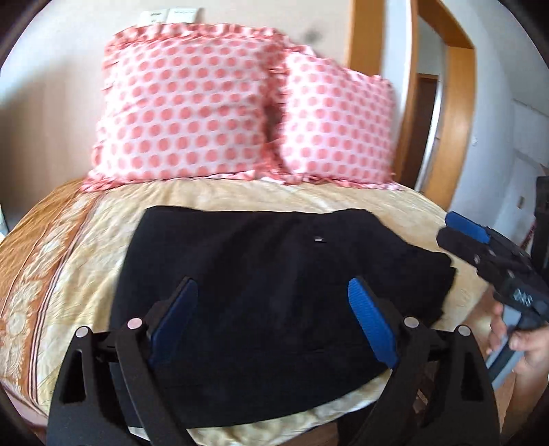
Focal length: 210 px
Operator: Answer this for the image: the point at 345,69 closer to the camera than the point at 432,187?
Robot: Yes.
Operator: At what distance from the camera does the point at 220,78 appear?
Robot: 40.5 centimeters.
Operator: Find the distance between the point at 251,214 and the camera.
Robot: 27.6 centimeters.
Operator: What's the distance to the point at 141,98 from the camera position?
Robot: 35.1 centimeters.
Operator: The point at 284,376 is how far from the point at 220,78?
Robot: 55.6 centimeters.
